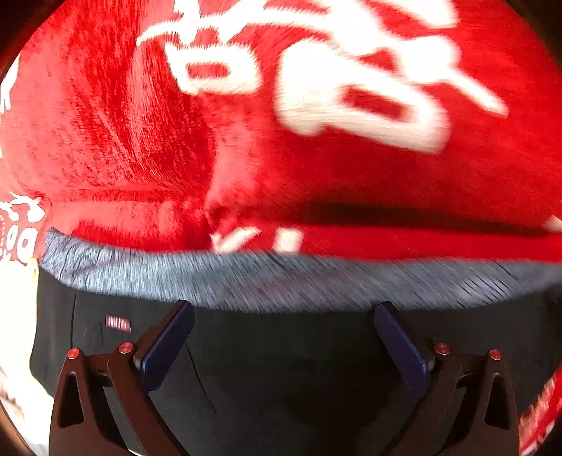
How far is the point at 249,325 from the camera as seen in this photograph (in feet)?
0.410

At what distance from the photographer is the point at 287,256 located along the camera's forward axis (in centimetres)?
13.2

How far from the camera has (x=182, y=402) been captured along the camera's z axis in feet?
0.338

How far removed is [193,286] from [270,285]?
5.2 cm

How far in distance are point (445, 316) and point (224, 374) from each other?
0.153 meters

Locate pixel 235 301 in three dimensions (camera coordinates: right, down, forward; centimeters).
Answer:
(-2.8, 4.1, 12.9)

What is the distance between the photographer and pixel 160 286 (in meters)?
0.133

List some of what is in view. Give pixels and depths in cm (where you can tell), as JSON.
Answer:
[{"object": "small pink label", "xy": [118, 323], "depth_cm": 12.5}, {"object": "red blanket", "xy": [141, 140]}, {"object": "grey knitted waistband", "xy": [246, 281], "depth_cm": 13.2}]

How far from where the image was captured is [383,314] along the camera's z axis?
104 mm

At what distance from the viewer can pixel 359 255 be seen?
0.420 ft

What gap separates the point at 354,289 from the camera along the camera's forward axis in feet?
0.412

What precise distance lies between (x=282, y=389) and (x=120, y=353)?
0.313ft

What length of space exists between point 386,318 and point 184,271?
128mm

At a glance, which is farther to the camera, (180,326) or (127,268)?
(127,268)

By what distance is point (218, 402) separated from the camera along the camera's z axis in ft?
0.349

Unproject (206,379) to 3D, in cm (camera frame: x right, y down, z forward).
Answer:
(-4.8, 9.3, 11.2)
